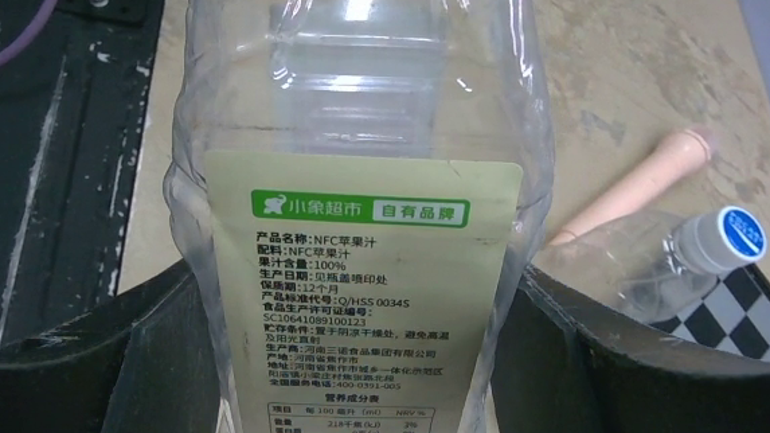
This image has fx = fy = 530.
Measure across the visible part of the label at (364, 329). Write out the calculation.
Actual size ≈ 5.1 cm
Opposite edges: (228, 324), (483, 334)
Size in pixels = sqrt((483 - 228)^2 + (334 - 324)^2) = 255 px
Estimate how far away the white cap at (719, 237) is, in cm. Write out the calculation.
Actual size ≈ 3.0 cm
Opposite edges: (712, 213), (730, 270)
Size in pixels = sqrt((730 - 712)^2 + (270 - 213)^2) = 60 px
Depth = focal length * actual size / size in pixels = 530 * 3.0 / 60 = 26.5 cm
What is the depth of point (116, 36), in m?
0.420
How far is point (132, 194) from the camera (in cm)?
38.4
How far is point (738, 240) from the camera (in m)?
0.257
